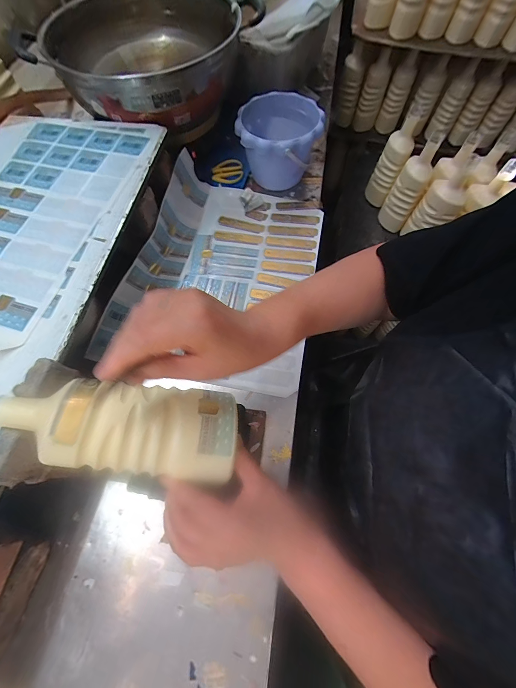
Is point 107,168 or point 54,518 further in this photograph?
point 107,168

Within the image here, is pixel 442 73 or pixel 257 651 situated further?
pixel 442 73

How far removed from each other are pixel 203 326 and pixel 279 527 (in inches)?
8.02

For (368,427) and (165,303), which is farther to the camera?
(368,427)

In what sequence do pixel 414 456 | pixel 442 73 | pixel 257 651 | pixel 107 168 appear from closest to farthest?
pixel 414 456
pixel 257 651
pixel 107 168
pixel 442 73

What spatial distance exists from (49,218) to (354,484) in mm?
524

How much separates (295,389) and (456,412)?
0.760 feet

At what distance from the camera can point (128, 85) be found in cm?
45.0

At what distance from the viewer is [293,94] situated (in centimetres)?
54.8

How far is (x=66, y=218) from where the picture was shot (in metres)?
0.41

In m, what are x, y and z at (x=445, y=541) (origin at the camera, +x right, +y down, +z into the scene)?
(0.141, 0.149, 0.219)

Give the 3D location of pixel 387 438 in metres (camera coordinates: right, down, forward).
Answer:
(0.121, 0.088, 0.271)

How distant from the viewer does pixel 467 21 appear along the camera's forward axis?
0.86 m

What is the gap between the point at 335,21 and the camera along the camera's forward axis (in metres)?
0.84

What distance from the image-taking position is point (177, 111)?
483 millimetres

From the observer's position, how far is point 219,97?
1.706 feet

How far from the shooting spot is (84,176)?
445mm

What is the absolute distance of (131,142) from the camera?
46.8 centimetres

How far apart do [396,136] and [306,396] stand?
0.76 metres

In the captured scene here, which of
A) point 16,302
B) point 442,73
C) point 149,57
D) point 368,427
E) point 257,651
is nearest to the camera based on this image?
point 368,427

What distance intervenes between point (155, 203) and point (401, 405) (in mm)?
464

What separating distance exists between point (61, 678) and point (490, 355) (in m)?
0.54

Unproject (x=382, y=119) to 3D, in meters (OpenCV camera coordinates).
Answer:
(0.495, -0.893, 1.156)
